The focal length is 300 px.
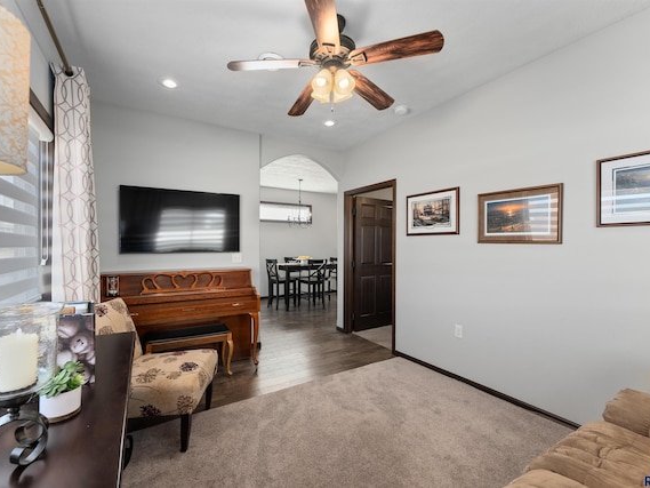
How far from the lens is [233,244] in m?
3.51

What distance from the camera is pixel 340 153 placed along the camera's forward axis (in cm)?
446

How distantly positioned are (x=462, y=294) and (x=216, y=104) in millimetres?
3001

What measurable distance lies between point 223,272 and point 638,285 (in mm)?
3408

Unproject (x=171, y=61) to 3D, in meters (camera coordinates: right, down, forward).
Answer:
(-1.17, -1.38, 2.21)

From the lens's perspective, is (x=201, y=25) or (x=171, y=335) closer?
(x=201, y=25)

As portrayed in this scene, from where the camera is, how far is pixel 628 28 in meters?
1.95

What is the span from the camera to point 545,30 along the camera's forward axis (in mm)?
2024

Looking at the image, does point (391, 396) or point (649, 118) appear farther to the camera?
point (391, 396)

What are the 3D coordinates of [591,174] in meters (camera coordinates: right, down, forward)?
(1.80, -0.47, 2.10)

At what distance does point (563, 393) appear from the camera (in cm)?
223

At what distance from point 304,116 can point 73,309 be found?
8.88 feet

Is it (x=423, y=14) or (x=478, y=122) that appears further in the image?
(x=478, y=122)

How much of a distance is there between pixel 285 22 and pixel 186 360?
2.37 meters

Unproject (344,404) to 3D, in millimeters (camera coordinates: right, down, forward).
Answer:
(149, 1304, 2430)

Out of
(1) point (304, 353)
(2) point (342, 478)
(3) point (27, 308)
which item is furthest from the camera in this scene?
(1) point (304, 353)

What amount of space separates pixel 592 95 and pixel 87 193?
360cm

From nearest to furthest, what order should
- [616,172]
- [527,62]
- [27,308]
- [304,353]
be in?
[27,308] < [616,172] < [527,62] < [304,353]

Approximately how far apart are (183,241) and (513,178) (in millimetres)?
3235

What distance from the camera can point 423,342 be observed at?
325 centimetres

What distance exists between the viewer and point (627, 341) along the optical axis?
1.96 metres

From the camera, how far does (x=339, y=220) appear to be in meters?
4.49

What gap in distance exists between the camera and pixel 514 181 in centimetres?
250
